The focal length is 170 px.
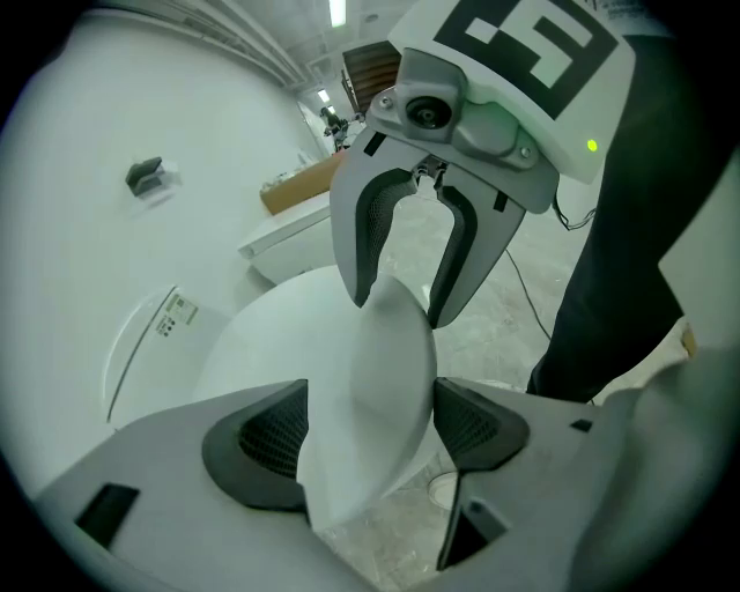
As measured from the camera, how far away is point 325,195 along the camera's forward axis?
0.827 m

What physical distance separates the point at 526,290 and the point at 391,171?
30.91 inches

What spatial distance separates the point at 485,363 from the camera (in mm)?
477

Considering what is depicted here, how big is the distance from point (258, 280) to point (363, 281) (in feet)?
3.602

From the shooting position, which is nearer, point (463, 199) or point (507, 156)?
point (507, 156)

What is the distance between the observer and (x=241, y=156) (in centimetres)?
94.6

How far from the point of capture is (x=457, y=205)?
0.265 feet

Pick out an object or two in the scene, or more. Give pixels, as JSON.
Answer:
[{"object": "green light", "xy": [592, 147]}]

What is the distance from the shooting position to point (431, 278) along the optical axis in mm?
798

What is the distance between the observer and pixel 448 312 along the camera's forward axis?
107 mm

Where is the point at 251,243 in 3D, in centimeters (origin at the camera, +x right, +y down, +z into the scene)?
(-57.4, -24.7, 71.4)

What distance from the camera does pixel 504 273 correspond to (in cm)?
66.3

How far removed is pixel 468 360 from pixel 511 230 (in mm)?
552

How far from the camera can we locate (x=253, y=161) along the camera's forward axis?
1.096m

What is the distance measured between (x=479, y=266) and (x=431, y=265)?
0.816 m

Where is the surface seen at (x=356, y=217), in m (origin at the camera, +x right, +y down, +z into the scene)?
(-0.009, -0.046, 0.098)
